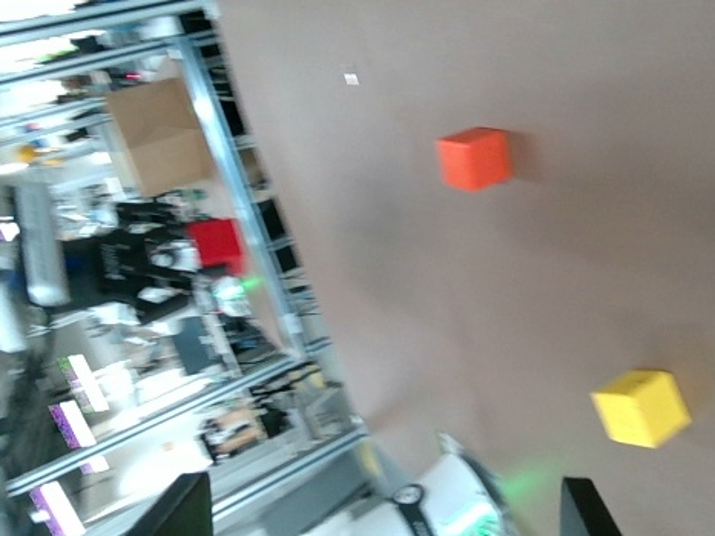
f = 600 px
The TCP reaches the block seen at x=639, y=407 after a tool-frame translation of 7.3 inches to the right, 3.5 inches down and 12.3 inches forward.
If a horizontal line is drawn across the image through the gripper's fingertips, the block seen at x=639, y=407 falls above it.
